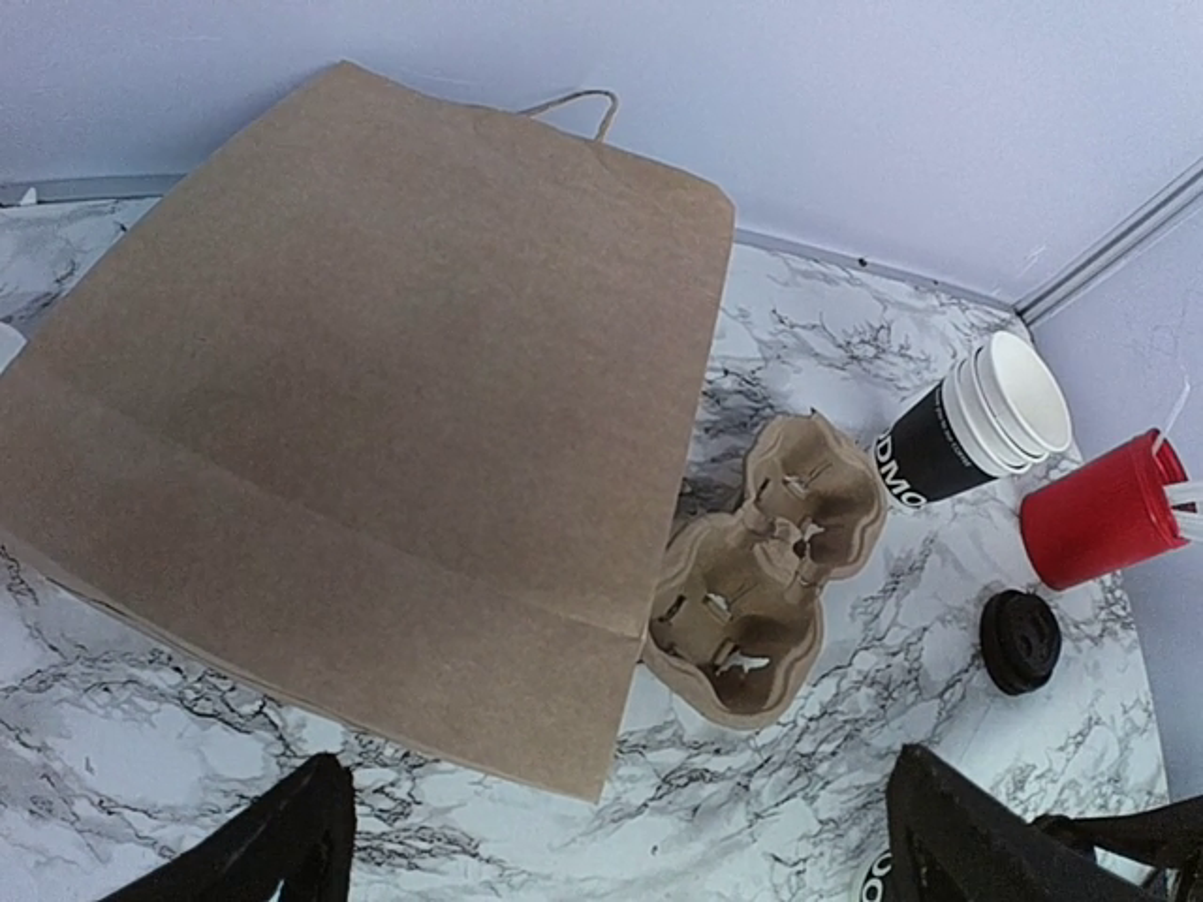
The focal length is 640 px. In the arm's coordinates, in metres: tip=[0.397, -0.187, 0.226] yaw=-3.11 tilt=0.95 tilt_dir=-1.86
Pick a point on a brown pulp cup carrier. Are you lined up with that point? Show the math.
Brown pulp cup carrier: at (734, 643)
Where the gripper would land if lowered vertically: (493, 772)
Gap right in the picture ≈ 0.163 m
Gap up in the picture ≈ 0.068 m
Picture right, in the arm's axes = (cos(yaw), sin(yaw)) = (cos(-3.11), sin(-3.11)) = (-1.000, -0.032)
Picture up, in the arm's axes = (-sin(yaw), cos(yaw)) = (0.032, -1.000)
Move = gap right · picture right + gap up · picture up = 0.163 · (-1.000, -0.032) + 0.068 · (0.032, -1.000) = (-0.161, -0.073) m
Goal = tip + move = (0.397, -0.187) + (-0.161, -0.073) = (0.236, -0.260) m
Length of the move = √((-0.161)² + (-0.073)²) = 0.177 m
Lined up (within 0.02 m)? 0.177 ≥ 0.02, so no
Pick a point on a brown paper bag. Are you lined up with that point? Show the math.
Brown paper bag: at (348, 427)
Where the gripper would land if lowered vertically: (493, 772)
Gap right in the picture ≈ -0.057 m
Gap up in the picture ≈ 0.111 m
Picture right, in the arm's axes = (cos(yaw), sin(yaw)) = (cos(-3.11), sin(-3.11)) = (-1.000, -0.032)
Picture up, in the arm's axes = (-sin(yaw), cos(yaw)) = (0.032, -1.000)
Move = gap right · picture right + gap up · picture up = -0.057 · (-1.000, -0.032) + 0.111 · (0.032, -1.000) = (0.061, -0.109) m
Goal = tip + move = (0.397, -0.187) + (0.061, -0.109) = (0.458, -0.296) m
Length of the move = √(0.061² + (-0.109)²) = 0.125 m
Lined up (within 0.02 m)? 0.125 ≥ 0.02, so no
